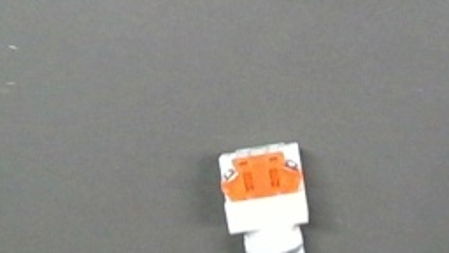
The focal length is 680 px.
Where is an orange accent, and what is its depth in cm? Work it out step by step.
Location: (260, 176)
Edges: (224, 180), (298, 170)
Apparent size = sqrt((298 - 224)**2 + (180 - 170)**2) = 75 px
Real size ~ 3.4 cm
Depth = focal length * real size / apparent size = 680 * 3.4 / 75 = 30.8 cm
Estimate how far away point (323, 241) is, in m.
0.339
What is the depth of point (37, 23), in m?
0.321
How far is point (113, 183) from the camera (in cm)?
33.5
